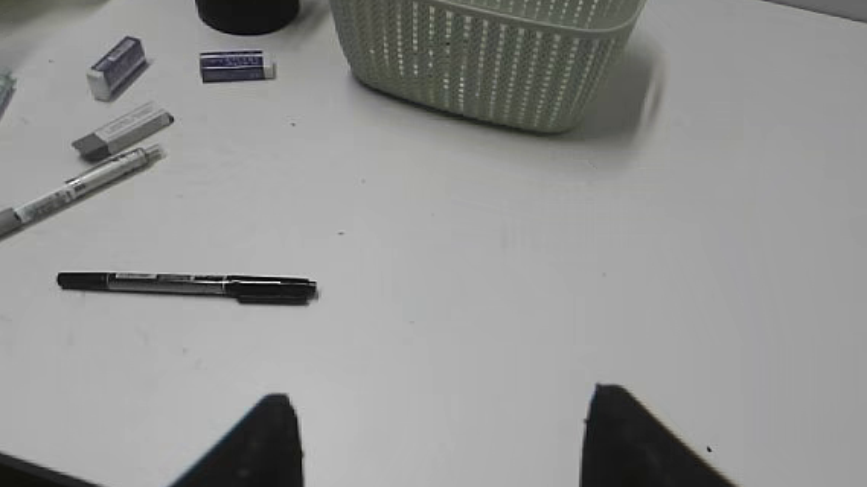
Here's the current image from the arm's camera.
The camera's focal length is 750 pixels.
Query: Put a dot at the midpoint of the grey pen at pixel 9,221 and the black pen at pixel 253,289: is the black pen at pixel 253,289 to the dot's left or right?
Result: Right
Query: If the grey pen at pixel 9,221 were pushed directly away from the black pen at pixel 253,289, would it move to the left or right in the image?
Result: Left
